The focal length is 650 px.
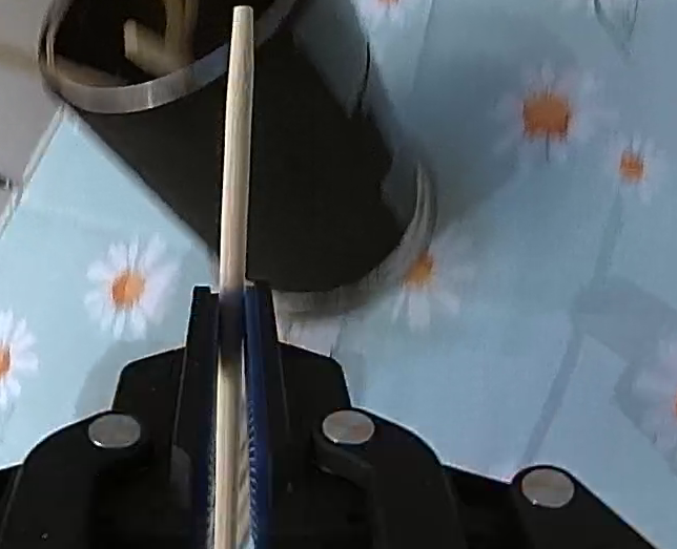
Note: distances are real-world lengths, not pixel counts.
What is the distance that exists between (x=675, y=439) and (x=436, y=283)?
0.430 feet

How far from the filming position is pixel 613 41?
31.4 cm

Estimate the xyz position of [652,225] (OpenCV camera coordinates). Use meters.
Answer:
(0.145, -0.016, 0.273)

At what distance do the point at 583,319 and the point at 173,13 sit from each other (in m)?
0.215

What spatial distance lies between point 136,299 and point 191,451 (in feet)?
0.887

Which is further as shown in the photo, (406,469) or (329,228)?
(329,228)

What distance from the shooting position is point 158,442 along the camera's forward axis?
8.4cm

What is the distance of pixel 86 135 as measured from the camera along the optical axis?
15.81 inches

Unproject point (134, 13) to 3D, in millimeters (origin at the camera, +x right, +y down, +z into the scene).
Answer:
(-78, -100, 226)

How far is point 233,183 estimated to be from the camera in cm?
12.4

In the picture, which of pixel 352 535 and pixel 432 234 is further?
pixel 432 234

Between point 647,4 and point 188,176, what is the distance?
279mm

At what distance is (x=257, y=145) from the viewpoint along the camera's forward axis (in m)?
0.194

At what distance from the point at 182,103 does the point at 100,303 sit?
20.6cm

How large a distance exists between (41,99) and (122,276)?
1.492 m

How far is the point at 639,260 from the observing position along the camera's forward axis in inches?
10.58

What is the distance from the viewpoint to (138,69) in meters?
0.232

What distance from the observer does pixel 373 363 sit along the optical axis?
288 millimetres

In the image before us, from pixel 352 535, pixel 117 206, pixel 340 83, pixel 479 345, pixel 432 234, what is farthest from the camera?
pixel 117 206

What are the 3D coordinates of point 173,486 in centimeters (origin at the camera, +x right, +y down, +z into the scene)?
(-2.0, 2.8, 7.8)

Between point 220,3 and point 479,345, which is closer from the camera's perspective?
point 220,3

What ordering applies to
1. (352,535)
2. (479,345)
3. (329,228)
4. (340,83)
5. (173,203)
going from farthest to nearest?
(479,345), (329,228), (173,203), (340,83), (352,535)

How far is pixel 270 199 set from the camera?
22.1 centimetres
